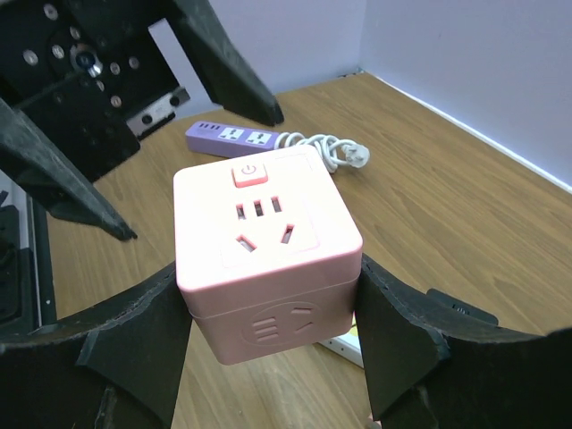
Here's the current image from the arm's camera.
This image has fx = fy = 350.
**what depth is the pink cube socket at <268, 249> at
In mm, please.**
114

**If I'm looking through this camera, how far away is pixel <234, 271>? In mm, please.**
110

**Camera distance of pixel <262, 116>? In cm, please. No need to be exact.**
17

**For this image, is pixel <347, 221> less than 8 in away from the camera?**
Yes

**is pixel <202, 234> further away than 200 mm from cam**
No

